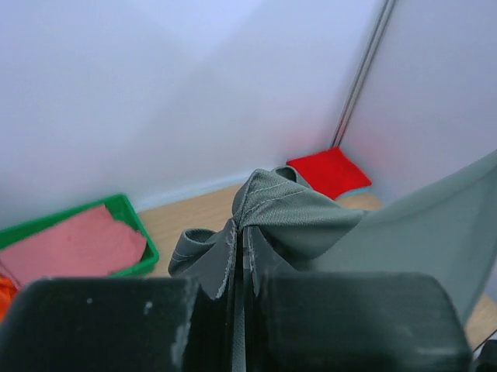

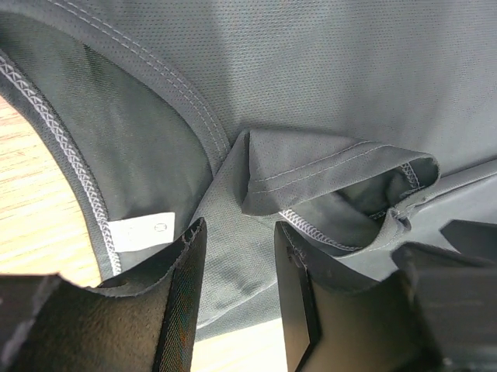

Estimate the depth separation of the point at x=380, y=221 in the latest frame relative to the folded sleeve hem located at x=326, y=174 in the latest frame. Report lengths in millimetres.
50
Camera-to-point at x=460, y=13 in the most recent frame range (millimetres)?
154
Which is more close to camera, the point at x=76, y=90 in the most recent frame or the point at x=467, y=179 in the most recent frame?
point at x=76, y=90 in the most recent frame
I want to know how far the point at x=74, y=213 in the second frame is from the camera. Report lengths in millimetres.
141
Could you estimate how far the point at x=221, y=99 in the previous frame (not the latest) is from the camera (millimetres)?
807
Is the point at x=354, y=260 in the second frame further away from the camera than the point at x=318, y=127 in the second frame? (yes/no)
yes
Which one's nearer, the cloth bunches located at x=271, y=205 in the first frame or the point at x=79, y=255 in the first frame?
cloth bunches located at x=271, y=205 in the first frame
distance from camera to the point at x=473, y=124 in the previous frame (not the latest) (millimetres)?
763
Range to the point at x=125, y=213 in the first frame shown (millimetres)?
801
